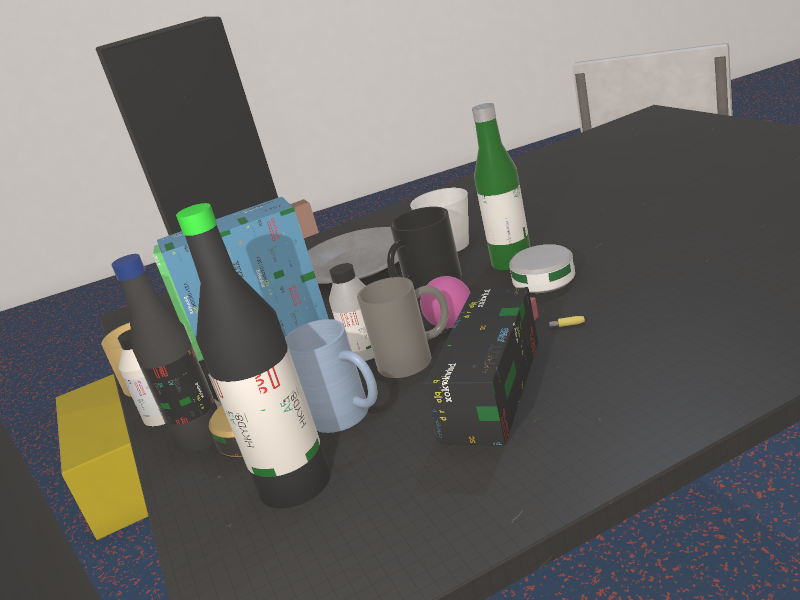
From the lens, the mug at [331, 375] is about 0.832 meters away.
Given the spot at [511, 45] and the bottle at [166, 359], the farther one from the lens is the spot at [511, 45].
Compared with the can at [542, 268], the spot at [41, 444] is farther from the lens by 1.736 meters.
